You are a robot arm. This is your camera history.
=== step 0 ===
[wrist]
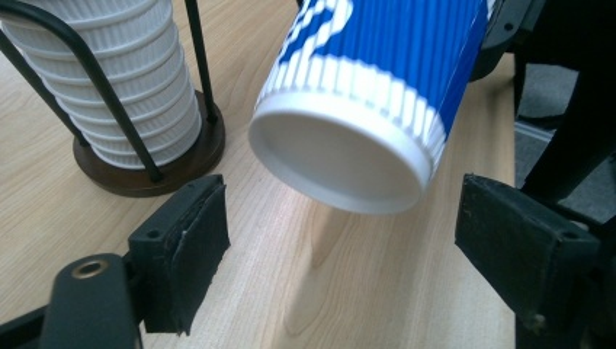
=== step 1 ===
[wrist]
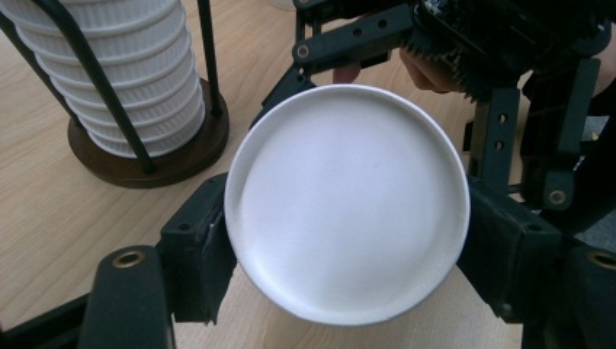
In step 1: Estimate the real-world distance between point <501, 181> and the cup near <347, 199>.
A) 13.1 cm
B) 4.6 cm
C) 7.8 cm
C
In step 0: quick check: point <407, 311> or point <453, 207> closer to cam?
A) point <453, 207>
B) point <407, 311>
B
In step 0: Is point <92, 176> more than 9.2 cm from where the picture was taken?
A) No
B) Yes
B
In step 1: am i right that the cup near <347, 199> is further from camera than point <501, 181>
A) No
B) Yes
A
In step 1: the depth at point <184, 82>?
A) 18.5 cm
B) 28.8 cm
A
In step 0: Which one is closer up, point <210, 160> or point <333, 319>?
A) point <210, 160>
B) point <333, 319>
B
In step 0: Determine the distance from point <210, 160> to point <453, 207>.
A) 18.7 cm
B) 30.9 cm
A
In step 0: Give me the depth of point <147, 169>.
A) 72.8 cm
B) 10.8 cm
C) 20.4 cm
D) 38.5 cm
C
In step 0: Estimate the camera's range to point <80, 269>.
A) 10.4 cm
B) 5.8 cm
B
